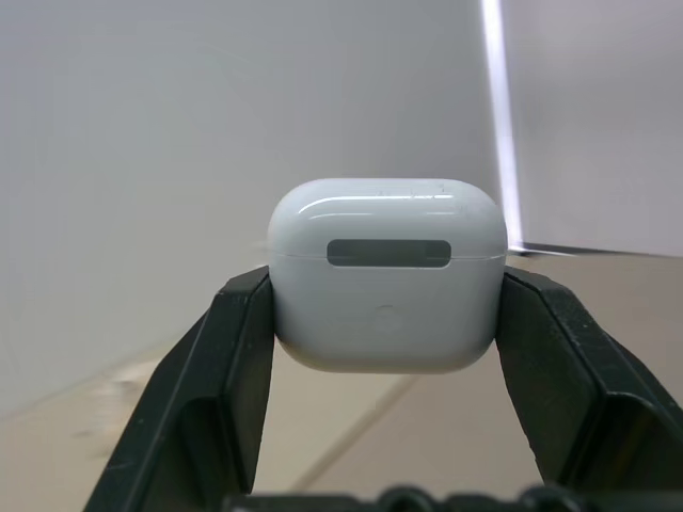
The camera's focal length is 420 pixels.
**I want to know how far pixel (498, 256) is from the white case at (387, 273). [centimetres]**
2.2

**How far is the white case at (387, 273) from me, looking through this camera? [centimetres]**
8.4

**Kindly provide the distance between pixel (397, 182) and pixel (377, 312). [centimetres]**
2.7

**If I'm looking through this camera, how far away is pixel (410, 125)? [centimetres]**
83.6

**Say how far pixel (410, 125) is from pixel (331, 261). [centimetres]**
81.2

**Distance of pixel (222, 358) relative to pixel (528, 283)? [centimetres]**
5.8

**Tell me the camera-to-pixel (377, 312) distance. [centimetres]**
8.5

